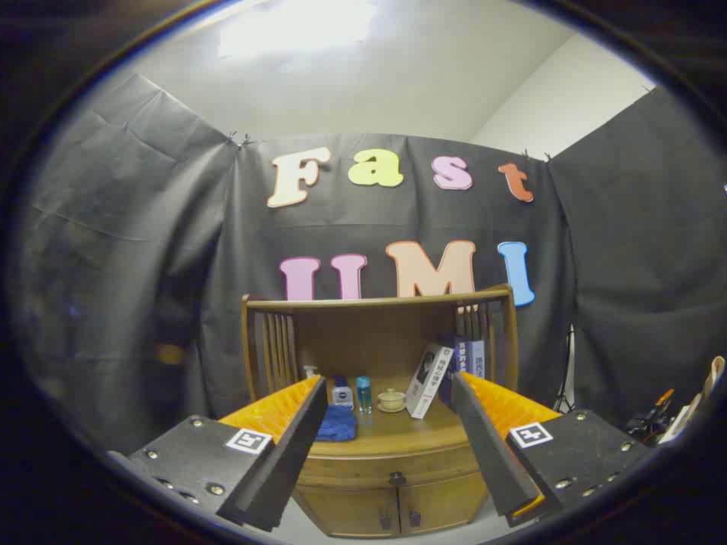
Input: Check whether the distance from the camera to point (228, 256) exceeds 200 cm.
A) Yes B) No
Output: B)
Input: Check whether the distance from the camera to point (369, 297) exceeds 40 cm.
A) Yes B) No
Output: A)
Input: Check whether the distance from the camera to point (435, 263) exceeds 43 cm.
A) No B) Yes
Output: B)
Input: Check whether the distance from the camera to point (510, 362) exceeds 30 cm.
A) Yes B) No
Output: A)
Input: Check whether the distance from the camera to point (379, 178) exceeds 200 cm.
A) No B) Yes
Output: A)
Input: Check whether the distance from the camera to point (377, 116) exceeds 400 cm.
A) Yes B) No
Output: B)
